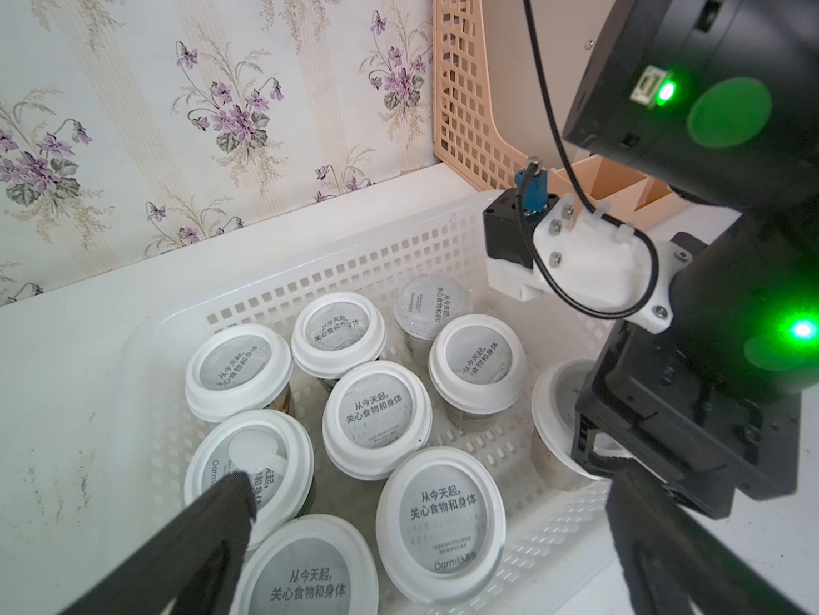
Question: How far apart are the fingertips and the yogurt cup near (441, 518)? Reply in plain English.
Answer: From the end effector fingertips to the yogurt cup near (441, 518) it is 5.1 inches.

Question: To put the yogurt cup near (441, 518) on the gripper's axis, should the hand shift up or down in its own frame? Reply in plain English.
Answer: In the tool frame, pointing straight at the yogurt cup near (441, 518) requires the gripper to move down.

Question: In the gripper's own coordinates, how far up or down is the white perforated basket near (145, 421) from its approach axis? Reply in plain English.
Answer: The TCP, moving up or down in the gripper's frame to center on the white perforated basket near (145, 421), needs to go 3.4 inches down.

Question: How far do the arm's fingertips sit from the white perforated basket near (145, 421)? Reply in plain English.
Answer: The white perforated basket is located 8.6 inches from the end effector's fingertips.

